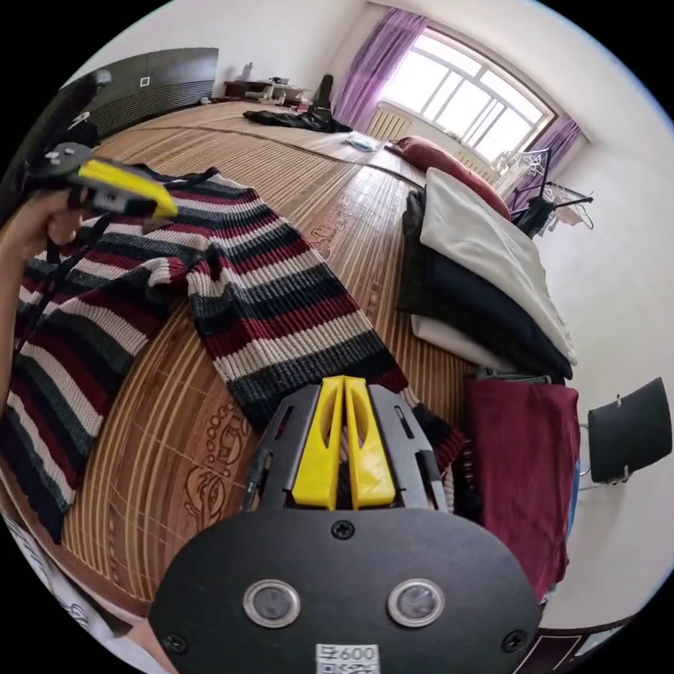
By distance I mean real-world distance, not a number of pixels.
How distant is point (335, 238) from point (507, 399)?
14.89 inches

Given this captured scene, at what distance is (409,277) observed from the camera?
288mm

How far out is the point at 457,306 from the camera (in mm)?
276

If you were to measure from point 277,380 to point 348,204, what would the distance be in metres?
0.42

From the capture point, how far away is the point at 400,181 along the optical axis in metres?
0.63

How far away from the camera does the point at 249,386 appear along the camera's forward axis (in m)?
0.20

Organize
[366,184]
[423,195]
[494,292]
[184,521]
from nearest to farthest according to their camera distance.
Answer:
1. [184,521]
2. [494,292]
3. [423,195]
4. [366,184]

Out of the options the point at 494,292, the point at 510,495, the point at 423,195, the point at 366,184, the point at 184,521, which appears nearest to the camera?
the point at 184,521

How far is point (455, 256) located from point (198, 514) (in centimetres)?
41.5

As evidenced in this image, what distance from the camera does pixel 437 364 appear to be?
0.30 meters

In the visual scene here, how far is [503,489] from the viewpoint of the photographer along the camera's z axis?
187mm

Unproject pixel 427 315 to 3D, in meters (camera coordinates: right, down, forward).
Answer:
(0.125, -0.031, 0.290)

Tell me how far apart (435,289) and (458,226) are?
144mm

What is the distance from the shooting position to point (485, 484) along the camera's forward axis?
0.614 ft

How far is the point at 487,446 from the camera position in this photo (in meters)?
0.21

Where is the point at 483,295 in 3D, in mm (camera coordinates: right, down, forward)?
(210, -63, 272)

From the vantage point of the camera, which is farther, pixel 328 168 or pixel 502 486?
pixel 328 168

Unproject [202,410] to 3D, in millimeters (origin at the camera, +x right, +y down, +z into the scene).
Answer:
(-131, 68, 181)

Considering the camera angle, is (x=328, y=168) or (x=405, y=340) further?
(x=328, y=168)

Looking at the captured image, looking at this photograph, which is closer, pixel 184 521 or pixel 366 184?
pixel 184 521

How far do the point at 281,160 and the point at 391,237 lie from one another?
1.456 feet

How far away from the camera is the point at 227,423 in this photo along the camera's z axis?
181 mm

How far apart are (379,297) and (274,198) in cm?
31.9
